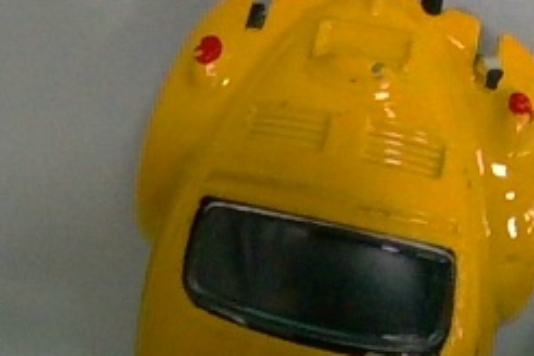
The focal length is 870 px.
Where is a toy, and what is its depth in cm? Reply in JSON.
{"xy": [348, 170], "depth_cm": 8.4}
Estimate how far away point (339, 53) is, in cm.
8.9
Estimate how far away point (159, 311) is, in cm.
9.2
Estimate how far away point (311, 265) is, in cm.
8.4
